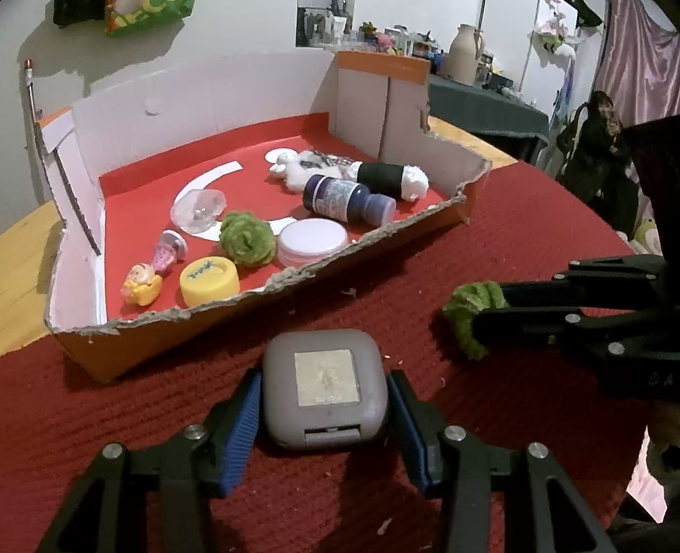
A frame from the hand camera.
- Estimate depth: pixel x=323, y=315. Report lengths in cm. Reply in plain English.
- Pixel x=323, y=315 has a depth from the camera of 15.1 centimeters.
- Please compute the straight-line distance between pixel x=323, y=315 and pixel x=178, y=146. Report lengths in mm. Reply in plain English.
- A straight line from pixel x=323, y=315 to pixel x=178, y=146 would be 229 millimeters long.
